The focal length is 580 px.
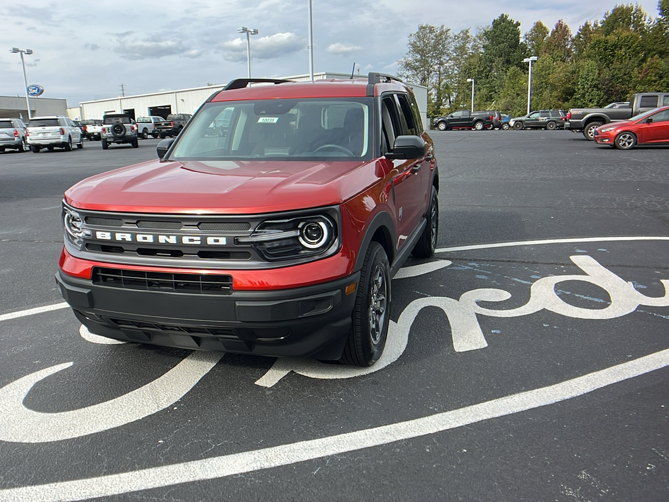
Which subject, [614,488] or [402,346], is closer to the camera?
[614,488]

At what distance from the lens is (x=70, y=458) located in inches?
112

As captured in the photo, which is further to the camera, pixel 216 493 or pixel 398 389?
pixel 398 389

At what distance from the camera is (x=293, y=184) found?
3264mm

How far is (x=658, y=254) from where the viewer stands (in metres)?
6.51

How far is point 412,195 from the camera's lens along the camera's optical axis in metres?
4.98

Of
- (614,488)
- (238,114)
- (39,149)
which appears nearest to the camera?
(614,488)

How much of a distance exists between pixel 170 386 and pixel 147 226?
1018mm

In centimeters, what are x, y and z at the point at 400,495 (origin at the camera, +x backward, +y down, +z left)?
(-251, 105, -28)

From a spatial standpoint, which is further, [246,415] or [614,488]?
[246,415]

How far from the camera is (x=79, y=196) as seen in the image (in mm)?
3428

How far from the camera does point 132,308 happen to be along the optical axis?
3.18 meters

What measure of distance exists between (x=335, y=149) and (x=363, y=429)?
205 centimetres

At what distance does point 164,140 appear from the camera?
4.99 m

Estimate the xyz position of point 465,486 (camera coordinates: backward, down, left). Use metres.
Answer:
(-2.55, 1.03, -0.58)

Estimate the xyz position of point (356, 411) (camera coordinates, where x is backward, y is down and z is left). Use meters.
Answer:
(-3.21, 0.88, -0.12)

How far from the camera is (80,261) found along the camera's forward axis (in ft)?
11.0

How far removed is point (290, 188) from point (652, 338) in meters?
2.87

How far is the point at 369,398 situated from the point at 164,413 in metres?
1.14

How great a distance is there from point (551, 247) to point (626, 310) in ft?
7.31

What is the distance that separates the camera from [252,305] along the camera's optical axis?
298cm

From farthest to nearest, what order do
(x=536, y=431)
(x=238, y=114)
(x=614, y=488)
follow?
(x=238, y=114)
(x=536, y=431)
(x=614, y=488)

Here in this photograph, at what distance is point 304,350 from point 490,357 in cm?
138
